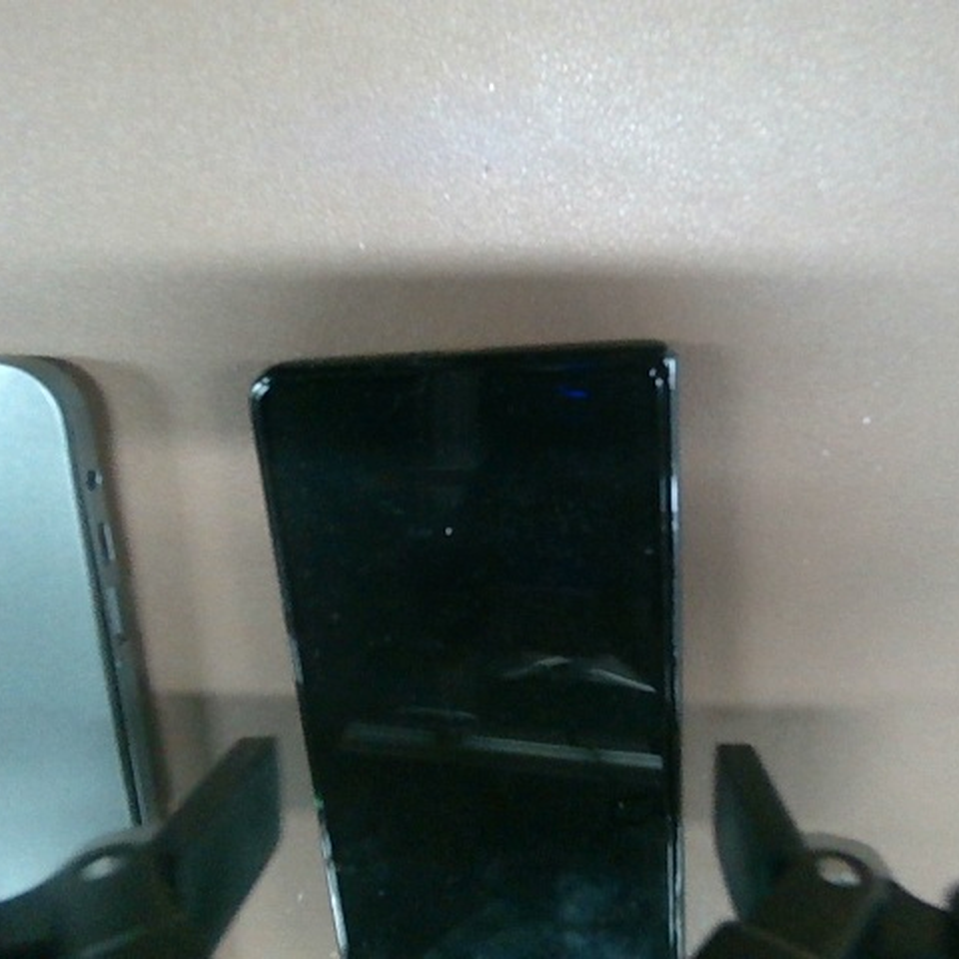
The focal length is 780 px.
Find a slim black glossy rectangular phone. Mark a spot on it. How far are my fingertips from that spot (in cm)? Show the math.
Where the fingertips would meet: pixel (505, 764), depth: about 16.4 cm
Slim black glossy rectangular phone: pixel (472, 662), depth: about 13.5 cm
Forward = object depth - fingertip depth = 13.5 - 16.4 = -2.9 cm
Right of the fingertips: about -0.4 cm
Down from the fingertips: about -2.8 cm
Total distance = sqrt(forward^2 + right^2 + down^2) = sqrt((-2.9)^2 + (-0.4)^2 + (-2.8)^2) = 4.1 cm
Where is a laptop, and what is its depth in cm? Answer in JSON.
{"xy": [4, 600], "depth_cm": 14.1}
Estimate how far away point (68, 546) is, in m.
0.137
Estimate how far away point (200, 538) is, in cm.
14.5
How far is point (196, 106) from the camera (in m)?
0.124
